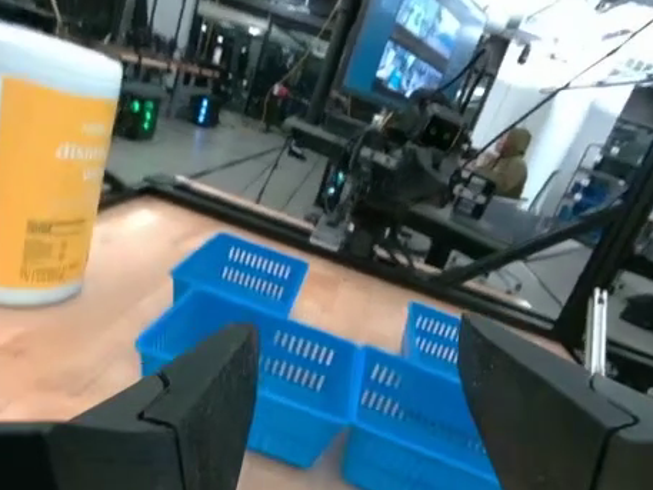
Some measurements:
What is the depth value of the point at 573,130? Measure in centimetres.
395.3 cm
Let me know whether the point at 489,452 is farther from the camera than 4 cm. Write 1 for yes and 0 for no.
1
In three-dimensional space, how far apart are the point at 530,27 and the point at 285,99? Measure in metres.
2.435 m
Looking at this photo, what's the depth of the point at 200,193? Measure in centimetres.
81.2 cm
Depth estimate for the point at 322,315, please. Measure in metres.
0.562 m
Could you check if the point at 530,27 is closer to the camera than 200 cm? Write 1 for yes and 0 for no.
0
